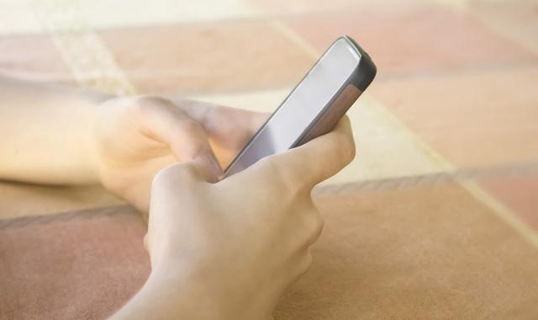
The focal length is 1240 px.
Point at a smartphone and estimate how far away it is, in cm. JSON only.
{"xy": [312, 104], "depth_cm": 69.8}
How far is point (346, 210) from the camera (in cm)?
80.5
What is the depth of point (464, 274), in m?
0.731
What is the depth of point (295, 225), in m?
0.650
